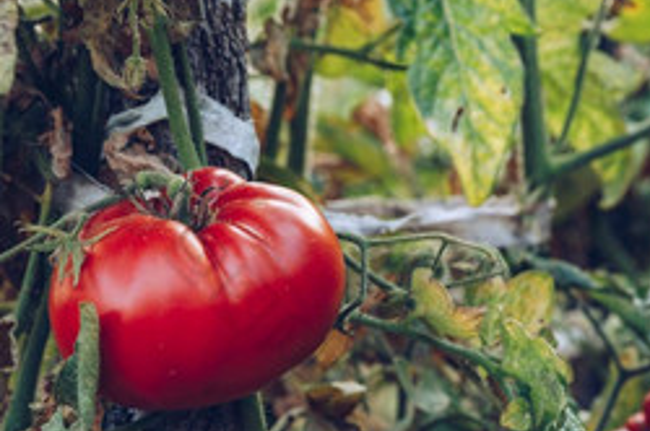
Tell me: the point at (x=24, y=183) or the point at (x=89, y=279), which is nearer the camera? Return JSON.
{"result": "point at (x=89, y=279)"}

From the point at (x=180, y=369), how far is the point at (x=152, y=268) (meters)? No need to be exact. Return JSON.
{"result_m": 0.03}

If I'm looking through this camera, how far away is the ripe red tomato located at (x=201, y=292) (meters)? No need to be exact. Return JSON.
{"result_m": 0.63}

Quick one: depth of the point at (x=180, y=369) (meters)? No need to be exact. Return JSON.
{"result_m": 0.63}

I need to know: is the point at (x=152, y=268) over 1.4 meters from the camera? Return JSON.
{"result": false}

